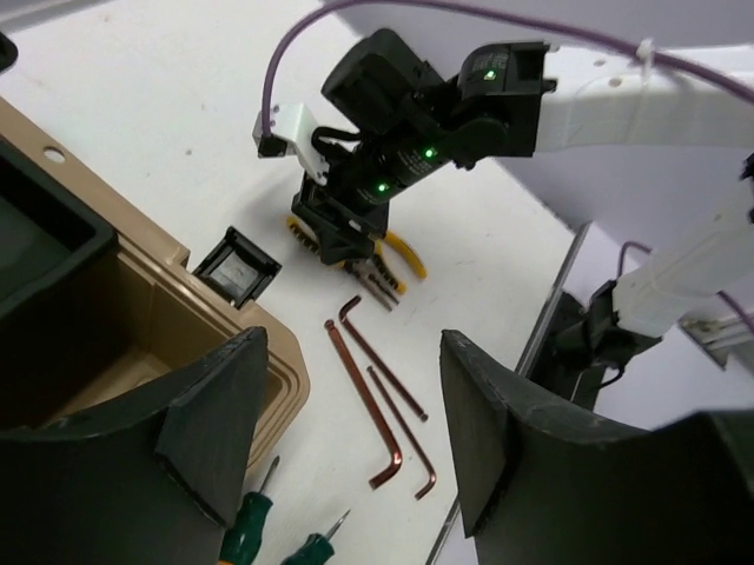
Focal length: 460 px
Operator: With image rows numbered from the top starting at zero, is the row number of the hex key seen at (336, 338) larger than that of the green handle seen at (242, 542)?
Robot: no
Operator: In pixel coordinates with the origin at the top-left and y increasing downward, which has the smaller y value: the green handle seen at (242, 542) or the pliers seen at (372, 273)?
Robot: the pliers
Operator: Seen from the camera, which direction should I sweep my arm to get from the green handle seen at (242, 542) over to the pliers seen at (372, 273): right or left?
Robot: right
Operator: To stretch a string straight from the camera to one object, which needs the longer string, the pliers seen at (372, 273) or the green handle seen at (242, 542)?
Robot: the pliers
Operator: After rotating the frame by 180°, which direction from the pliers seen at (372, 273), right or left, would you look to find the green handle seen at (242, 542)?
Robot: right
Operator: If the green handle seen at (242, 542) and the pliers seen at (372, 273) swapped places, would the green handle seen at (242, 542) end up closer to the camera than it is now?
Robot: no
